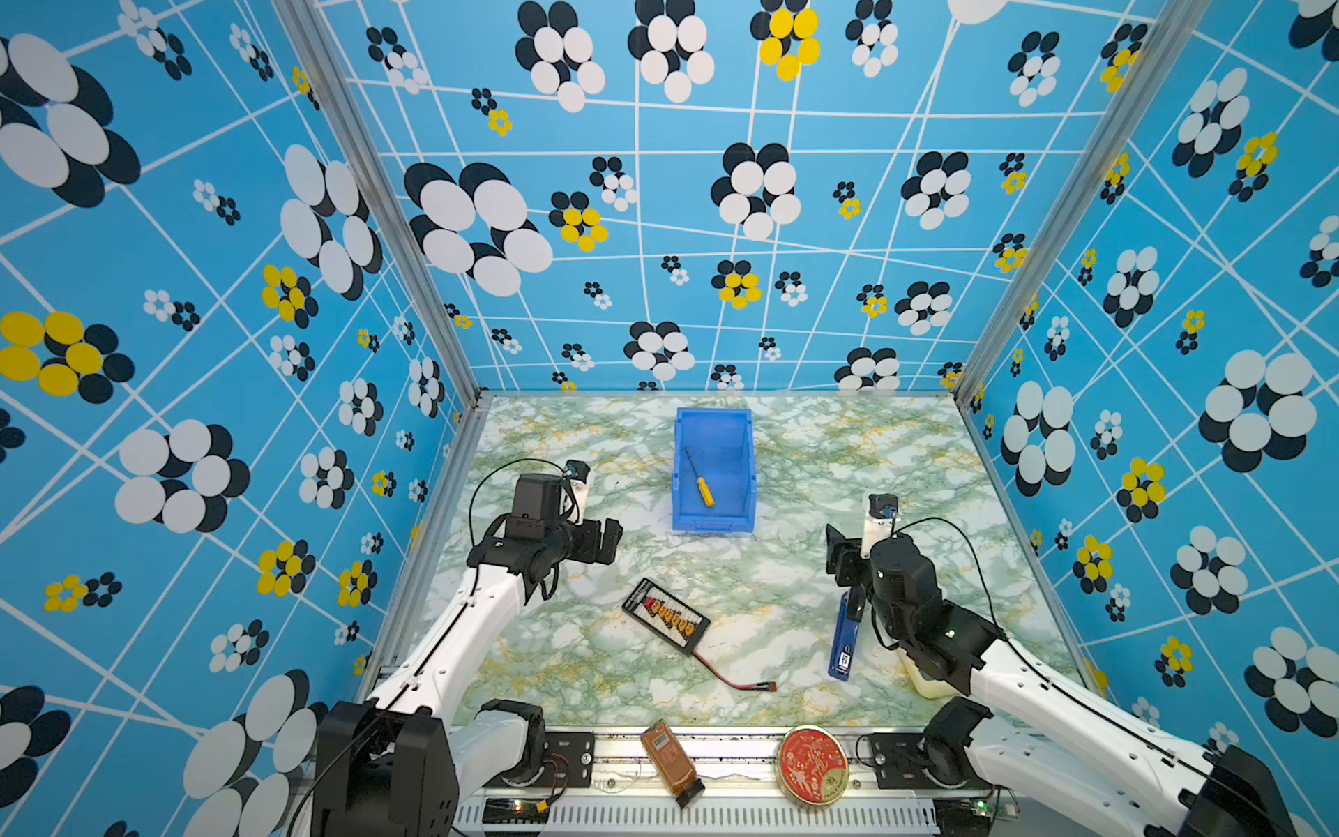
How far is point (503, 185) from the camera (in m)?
0.892
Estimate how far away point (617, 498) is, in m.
1.044
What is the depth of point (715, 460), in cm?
110.4
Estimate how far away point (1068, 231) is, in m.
0.914
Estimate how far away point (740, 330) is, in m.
1.130
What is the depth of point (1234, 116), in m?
0.644
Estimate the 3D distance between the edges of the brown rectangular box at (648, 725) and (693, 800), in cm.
10.9
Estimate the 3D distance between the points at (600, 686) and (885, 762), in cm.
43.8
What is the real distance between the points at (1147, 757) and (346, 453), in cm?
105.3
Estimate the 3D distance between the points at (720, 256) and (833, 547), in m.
0.600
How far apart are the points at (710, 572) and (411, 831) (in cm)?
60.6
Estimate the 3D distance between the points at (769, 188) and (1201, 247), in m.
0.614
